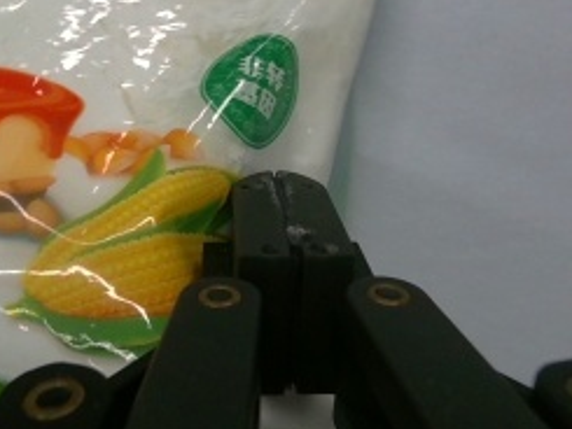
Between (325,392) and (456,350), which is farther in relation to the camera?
(325,392)

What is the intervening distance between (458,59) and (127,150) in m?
0.093

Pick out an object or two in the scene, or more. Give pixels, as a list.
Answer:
- bag (101,120)

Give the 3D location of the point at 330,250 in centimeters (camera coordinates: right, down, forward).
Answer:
(0.7, 0.6, 8.2)

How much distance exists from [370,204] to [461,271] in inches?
1.10

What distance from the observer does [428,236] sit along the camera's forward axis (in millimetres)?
133

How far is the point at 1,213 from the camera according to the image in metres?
0.097

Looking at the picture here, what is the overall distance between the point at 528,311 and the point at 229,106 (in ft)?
0.283

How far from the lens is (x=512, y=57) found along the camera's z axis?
0.137 meters

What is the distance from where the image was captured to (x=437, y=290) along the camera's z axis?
13.0 centimetres

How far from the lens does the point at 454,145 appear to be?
137 millimetres

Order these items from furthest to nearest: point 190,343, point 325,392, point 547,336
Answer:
point 547,336 > point 325,392 > point 190,343

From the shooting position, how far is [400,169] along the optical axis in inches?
5.44

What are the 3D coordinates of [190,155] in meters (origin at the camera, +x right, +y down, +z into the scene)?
(-0.019, -0.012, 0.101)

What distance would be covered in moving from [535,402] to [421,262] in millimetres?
71

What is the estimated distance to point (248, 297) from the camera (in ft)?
0.240

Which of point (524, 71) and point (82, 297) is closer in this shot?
point (82, 297)

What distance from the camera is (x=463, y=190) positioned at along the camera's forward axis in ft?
0.442
